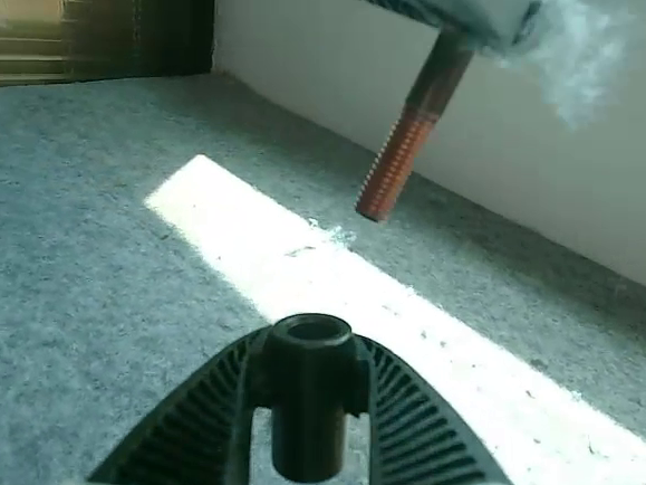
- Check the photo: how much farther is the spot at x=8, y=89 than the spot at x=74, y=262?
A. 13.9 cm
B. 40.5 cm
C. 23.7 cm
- C.
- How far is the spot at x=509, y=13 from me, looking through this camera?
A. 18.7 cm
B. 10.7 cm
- B.
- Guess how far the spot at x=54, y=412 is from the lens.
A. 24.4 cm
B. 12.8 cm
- A.
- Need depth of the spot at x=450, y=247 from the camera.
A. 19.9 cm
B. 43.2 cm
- B.
